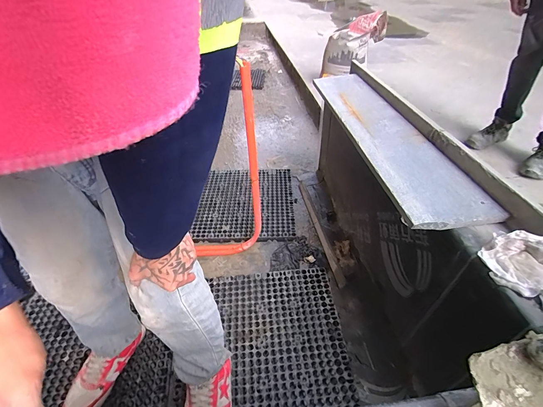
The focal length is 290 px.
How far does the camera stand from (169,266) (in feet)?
1.427

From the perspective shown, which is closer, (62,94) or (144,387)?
(62,94)

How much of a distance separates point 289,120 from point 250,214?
1.020m

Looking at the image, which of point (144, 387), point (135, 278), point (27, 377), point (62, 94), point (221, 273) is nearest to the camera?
point (62, 94)

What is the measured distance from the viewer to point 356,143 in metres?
0.823

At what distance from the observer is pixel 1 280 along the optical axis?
9.63 inches

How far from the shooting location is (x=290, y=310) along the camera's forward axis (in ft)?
3.122

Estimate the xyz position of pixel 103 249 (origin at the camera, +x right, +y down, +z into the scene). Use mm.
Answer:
(-330, 90, 564)

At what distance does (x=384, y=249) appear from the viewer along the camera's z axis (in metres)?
0.904

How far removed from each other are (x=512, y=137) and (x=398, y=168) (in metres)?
1.693

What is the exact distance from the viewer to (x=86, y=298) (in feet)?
1.788

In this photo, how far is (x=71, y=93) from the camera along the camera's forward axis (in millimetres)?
82

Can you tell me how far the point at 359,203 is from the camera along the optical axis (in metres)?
1.038

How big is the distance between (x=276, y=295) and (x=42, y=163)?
96.7cm

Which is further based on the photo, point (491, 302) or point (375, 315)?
point (375, 315)

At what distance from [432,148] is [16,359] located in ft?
2.973

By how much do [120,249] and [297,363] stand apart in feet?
2.046

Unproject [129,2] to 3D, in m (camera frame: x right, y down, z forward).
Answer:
(-0.034, -0.049, 0.069)

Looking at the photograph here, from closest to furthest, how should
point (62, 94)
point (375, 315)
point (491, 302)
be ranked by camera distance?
1. point (62, 94)
2. point (491, 302)
3. point (375, 315)

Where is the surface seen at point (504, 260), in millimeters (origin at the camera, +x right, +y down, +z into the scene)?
(421, 103, 519)

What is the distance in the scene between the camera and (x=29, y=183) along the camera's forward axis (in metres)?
0.406

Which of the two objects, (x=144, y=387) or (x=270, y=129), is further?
(x=270, y=129)

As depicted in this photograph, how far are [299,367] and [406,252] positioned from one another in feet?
1.470
